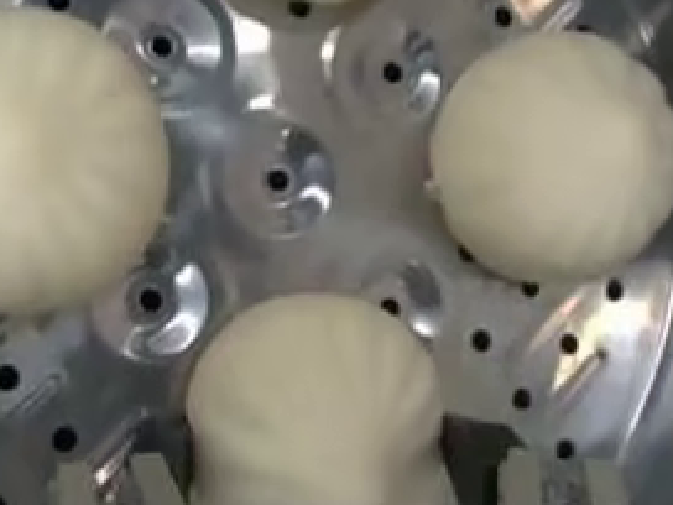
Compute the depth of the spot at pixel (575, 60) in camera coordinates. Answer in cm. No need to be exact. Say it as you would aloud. Twenty-three centimetres.
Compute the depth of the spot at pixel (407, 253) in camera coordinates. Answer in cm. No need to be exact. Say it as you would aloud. Twenty-five centimetres.
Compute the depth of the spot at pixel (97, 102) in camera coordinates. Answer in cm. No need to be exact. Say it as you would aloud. Nineteen centimetres.
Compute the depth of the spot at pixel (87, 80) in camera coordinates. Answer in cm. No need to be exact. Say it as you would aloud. Nineteen centimetres.
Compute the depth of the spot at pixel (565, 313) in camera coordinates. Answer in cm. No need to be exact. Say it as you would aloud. Twenty-seven centimetres.
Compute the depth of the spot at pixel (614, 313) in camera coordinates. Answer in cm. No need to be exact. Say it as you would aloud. Twenty-seven centimetres.
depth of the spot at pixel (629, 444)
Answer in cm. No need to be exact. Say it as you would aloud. Twenty-seven centimetres.
